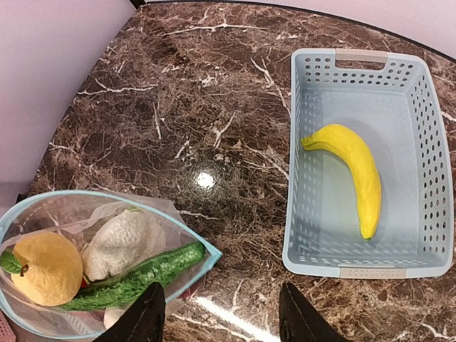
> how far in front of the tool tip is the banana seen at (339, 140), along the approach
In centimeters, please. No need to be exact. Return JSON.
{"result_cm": 21}
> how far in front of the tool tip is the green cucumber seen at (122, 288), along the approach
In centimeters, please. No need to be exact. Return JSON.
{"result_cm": 6}
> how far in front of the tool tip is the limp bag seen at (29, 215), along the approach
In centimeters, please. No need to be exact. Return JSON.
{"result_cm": 7}
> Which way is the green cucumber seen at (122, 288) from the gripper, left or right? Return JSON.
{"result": "left"}
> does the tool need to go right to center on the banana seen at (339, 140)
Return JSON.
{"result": true}
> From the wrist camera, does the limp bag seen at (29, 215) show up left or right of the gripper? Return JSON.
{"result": "left"}
